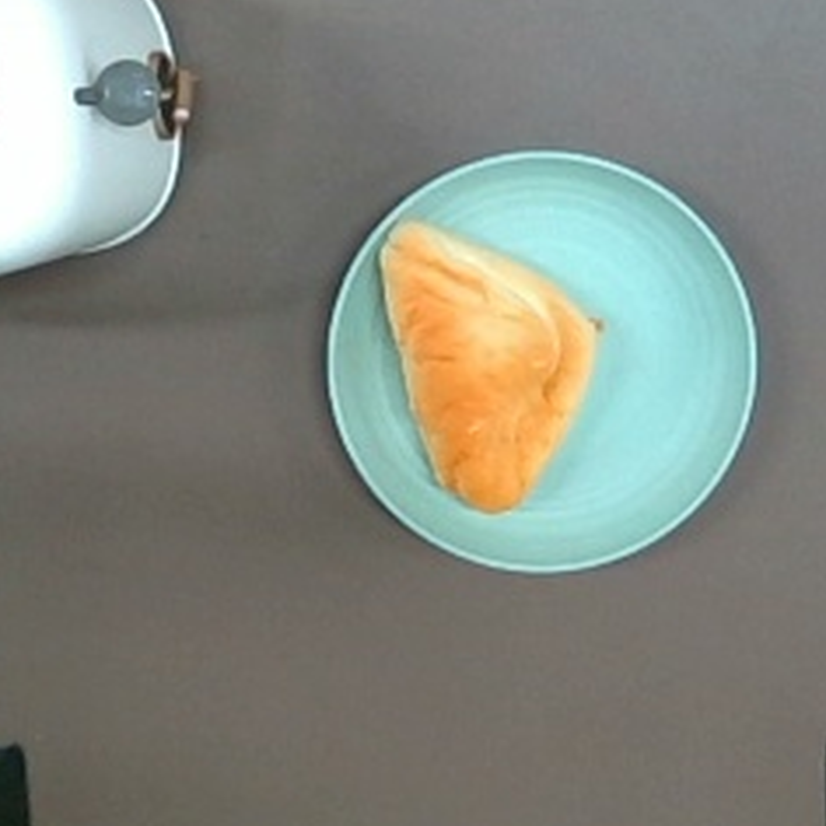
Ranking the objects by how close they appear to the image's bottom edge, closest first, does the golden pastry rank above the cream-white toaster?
Yes
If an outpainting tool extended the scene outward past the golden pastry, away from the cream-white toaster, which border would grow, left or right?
Right
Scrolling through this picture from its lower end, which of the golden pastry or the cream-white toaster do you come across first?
The golden pastry
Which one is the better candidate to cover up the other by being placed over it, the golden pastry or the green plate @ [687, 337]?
The green plate
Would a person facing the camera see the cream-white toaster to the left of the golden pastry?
No
